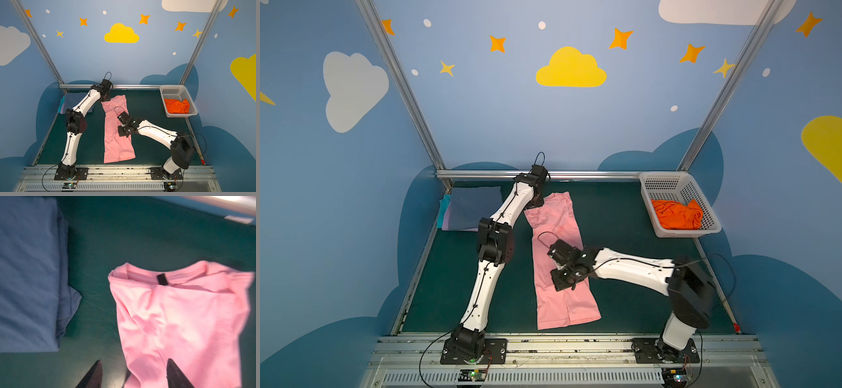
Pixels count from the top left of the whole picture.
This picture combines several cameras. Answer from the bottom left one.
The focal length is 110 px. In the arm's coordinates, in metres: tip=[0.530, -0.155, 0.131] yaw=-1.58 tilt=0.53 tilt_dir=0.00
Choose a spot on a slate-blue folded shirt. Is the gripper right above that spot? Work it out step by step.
Slate-blue folded shirt: at (15, 267)
Where the gripper would land: (134, 325)
Offset right in the image ≈ -0.169 m
Offset up in the image ≈ 0.087 m
Image right, in the arm's axes = (cos(yaw), sin(yaw)) = (cos(-1.58), sin(-1.58)) = (-0.009, -1.000)
Image up, in the arm's axes = (-sin(yaw), cos(yaw)) = (1.000, -0.009)
Move = offset right × image right + offset up × image up = -0.169 × (-0.009, -1.000) + 0.087 × (1.000, -0.009) = (0.089, 0.168) m
Target = tip + move = (0.530, -0.155) + (0.089, 0.168) = (0.619, 0.013) m
Distance to move = √(0.089² + 0.168²) = 0.190 m
Lined up (within 0.02 m)? 0.190 ≥ 0.02, so no
